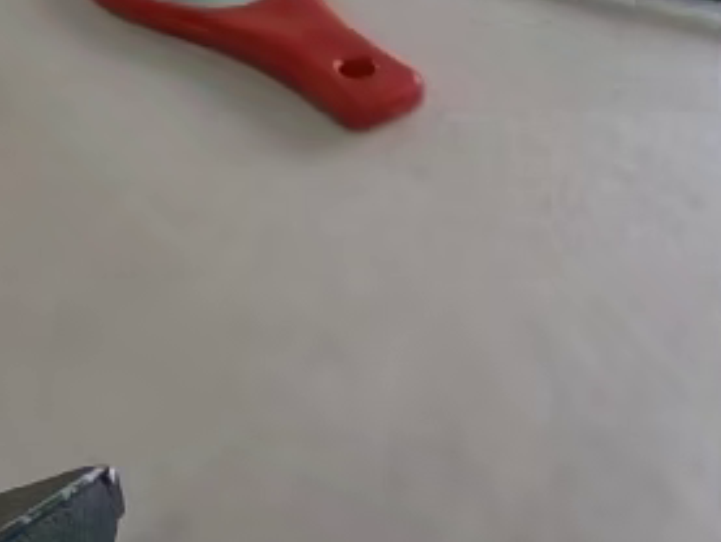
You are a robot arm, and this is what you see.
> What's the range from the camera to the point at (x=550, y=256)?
17 cm
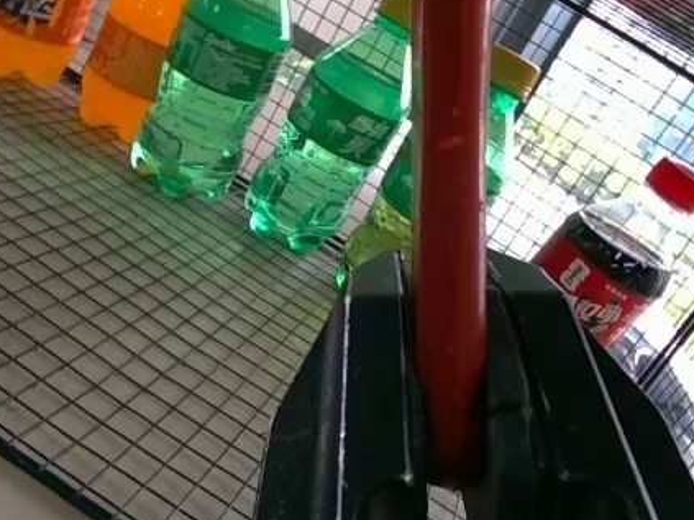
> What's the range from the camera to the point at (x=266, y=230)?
36 cm
